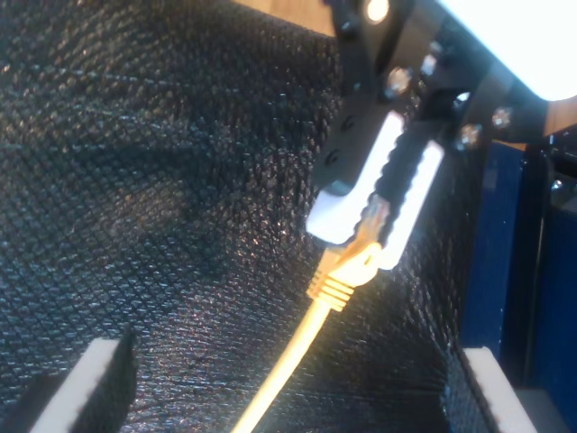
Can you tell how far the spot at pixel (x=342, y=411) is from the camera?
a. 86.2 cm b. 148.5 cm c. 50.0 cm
c
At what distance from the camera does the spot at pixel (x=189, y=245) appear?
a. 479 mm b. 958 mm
a
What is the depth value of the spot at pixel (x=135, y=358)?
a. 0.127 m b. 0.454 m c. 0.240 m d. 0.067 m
b
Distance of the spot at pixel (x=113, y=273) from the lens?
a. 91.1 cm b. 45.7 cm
b
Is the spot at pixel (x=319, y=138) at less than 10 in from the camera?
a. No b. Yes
a
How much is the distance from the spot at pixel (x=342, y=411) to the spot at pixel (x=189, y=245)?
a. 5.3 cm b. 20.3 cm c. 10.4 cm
b
